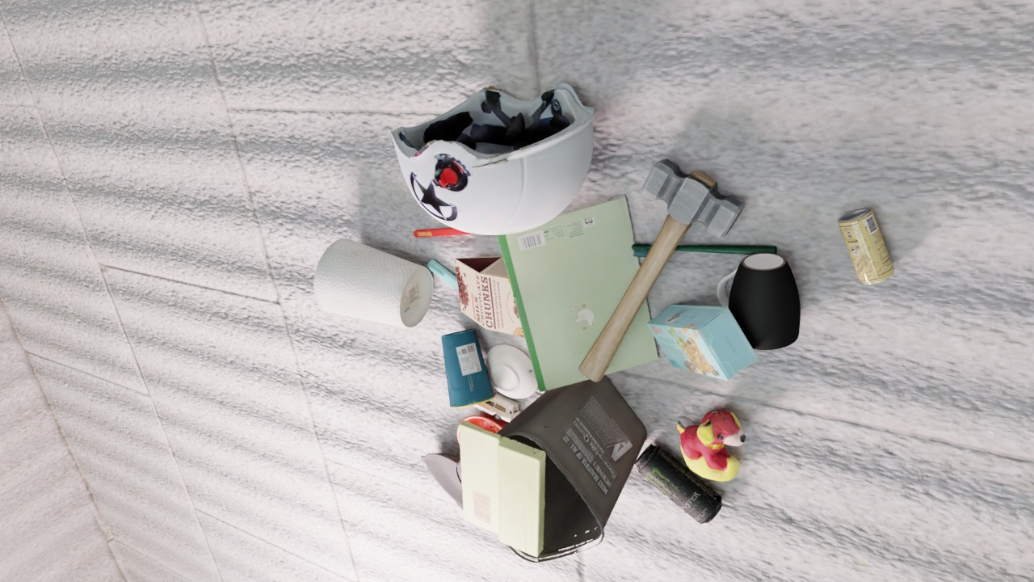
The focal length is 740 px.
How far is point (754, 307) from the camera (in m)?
0.88
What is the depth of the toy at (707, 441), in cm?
107.0
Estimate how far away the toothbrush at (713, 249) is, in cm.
96.1
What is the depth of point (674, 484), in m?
1.10
